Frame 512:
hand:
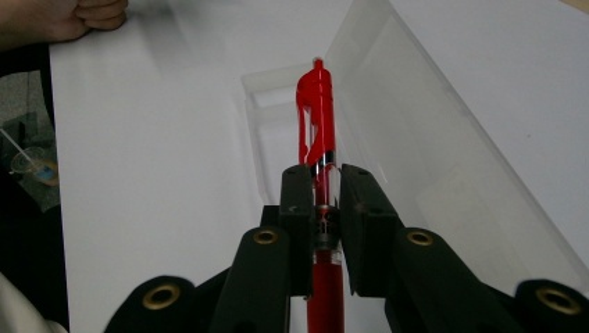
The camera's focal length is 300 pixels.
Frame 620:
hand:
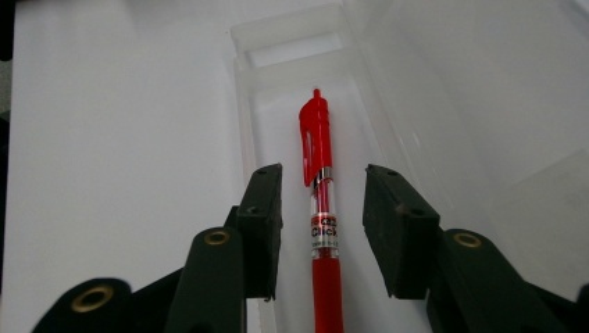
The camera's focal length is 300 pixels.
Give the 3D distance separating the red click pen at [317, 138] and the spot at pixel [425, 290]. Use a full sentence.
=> A straight line from the red click pen at [317, 138] to the spot at pixel [425, 290] would be 9.2 centimetres long.
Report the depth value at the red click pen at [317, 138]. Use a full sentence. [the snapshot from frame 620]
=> The red click pen at [317, 138] is at a depth of 15.3 centimetres.
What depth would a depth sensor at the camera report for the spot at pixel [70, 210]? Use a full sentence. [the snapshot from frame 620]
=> The spot at pixel [70, 210] is at a depth of 16.6 centimetres.
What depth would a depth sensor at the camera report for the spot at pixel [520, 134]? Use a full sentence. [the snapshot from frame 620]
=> The estimated depth of the spot at pixel [520, 134] from the camera is 15.3 centimetres.
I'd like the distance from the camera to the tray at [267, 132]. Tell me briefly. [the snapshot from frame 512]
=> The tray at [267, 132] sits 24.5 centimetres from the camera.
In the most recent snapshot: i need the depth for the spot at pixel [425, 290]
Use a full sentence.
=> Measured from the camera, the spot at pixel [425, 290] is 7.6 centimetres away.
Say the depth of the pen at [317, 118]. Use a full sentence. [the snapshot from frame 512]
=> The estimated depth of the pen at [317, 118] from the camera is 10.6 centimetres.
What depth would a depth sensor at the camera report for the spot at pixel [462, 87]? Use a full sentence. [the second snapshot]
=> The z-distance from the camera to the spot at pixel [462, 87] is 17.1 centimetres.
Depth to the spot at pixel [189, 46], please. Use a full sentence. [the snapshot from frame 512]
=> In camera coordinates, the spot at pixel [189, 46] has a depth of 31.6 centimetres.
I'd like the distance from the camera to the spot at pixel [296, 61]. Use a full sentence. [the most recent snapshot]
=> The image puts the spot at pixel [296, 61] at a depth of 19.5 centimetres.
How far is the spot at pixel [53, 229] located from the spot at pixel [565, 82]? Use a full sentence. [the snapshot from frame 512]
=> As the crow flies, the spot at pixel [53, 229] to the spot at pixel [565, 82] is 51.7 centimetres.
